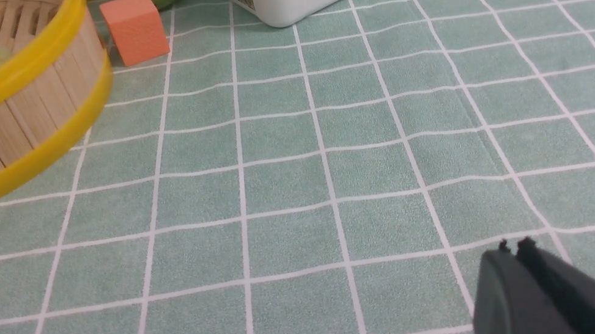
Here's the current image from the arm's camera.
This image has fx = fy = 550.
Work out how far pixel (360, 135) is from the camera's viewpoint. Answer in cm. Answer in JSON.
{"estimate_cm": 33}

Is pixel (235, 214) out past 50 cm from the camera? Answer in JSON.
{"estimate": false}

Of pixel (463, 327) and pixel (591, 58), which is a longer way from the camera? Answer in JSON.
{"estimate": "pixel (591, 58)"}

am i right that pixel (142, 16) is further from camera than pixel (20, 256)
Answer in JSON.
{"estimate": true}

